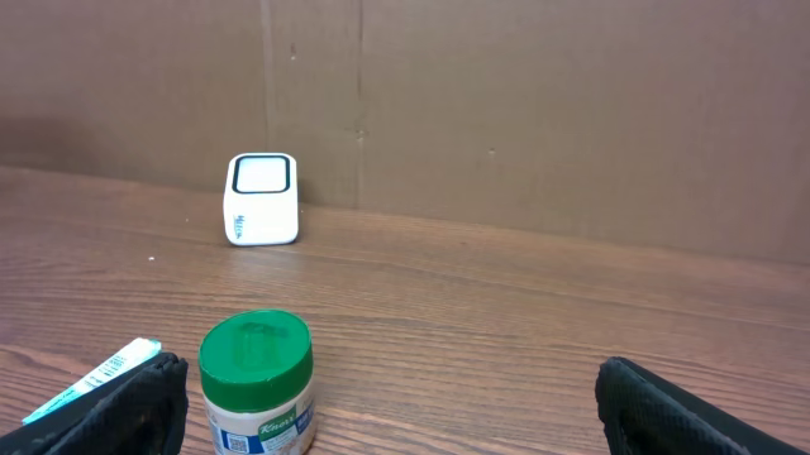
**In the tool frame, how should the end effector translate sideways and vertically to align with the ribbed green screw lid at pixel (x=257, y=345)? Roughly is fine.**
left by 0.09 m, down by 0.10 m

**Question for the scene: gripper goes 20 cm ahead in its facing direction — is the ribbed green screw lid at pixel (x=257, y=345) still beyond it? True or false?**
false

